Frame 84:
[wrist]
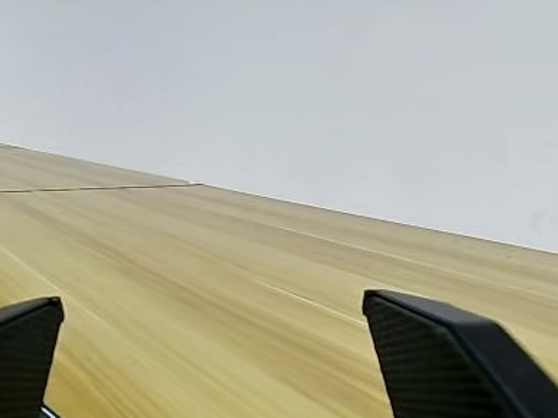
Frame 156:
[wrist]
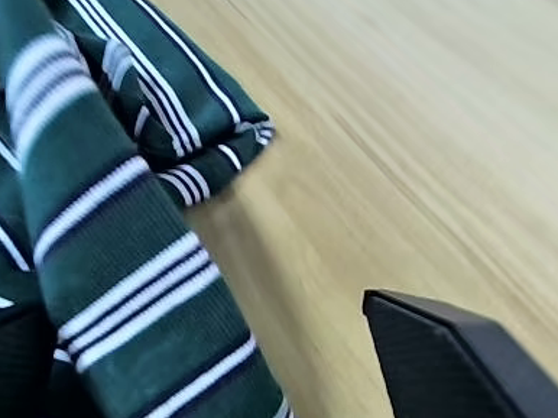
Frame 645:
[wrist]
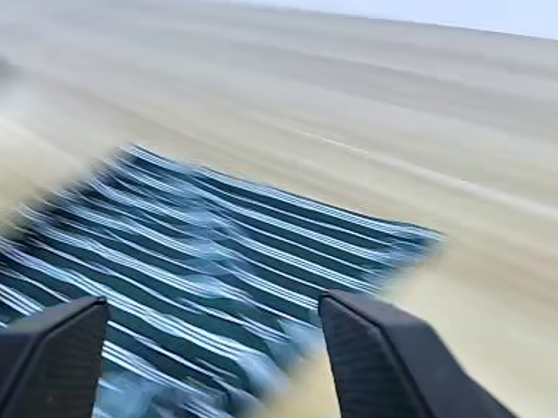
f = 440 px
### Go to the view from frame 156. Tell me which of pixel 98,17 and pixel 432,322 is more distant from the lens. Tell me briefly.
Pixel 98,17 lies farther out.

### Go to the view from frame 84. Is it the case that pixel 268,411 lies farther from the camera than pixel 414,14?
no

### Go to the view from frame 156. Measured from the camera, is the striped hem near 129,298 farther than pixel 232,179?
no

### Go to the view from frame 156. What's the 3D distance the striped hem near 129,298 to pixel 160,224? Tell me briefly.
Approximately 1.7 cm.

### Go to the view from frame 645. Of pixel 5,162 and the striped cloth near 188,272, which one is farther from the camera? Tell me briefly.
Pixel 5,162 is further away.

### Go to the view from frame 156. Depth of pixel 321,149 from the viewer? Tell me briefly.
About 17.2 cm.

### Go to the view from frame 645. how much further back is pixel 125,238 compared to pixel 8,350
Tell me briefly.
Around 23.5 cm deeper.

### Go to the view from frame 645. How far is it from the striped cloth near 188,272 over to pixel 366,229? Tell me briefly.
It's about 12.2 cm.

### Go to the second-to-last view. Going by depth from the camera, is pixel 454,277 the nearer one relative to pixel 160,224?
no

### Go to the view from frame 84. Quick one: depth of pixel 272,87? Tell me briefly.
Looks like 81.5 cm.

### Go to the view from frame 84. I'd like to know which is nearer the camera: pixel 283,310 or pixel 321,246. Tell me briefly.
Pixel 283,310 is nearer the lens.

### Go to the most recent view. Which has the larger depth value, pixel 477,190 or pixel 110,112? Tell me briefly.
I'd go with pixel 110,112.

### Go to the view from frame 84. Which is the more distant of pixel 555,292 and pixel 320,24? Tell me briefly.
Pixel 320,24 is the farther one.

